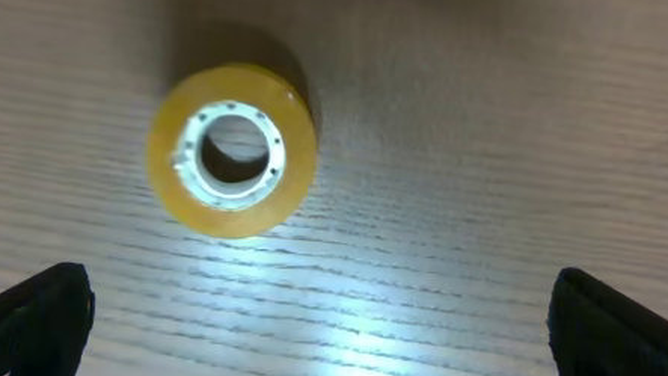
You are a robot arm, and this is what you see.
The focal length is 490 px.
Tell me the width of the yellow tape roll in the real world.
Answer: I'd estimate 5.3 cm.
